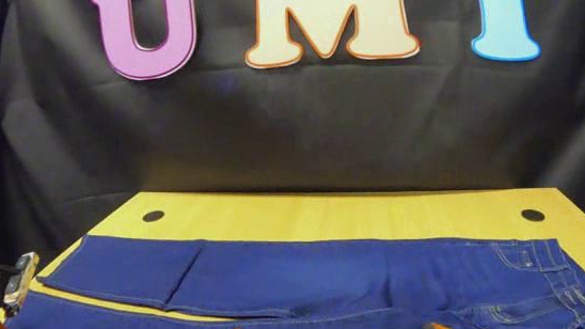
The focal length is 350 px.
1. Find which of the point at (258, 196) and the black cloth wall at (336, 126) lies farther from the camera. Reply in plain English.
Comparing the point at (258, 196) with the black cloth wall at (336, 126), the object at greater depth is the point at (258, 196).
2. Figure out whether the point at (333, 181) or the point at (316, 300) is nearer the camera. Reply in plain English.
Of the point at (316, 300) and the point at (333, 181), the one in front from the camera's view is the point at (316, 300).
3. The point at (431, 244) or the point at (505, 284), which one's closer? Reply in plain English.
Between the point at (431, 244) and the point at (505, 284), the nearer to the camera turns out to be the point at (505, 284).
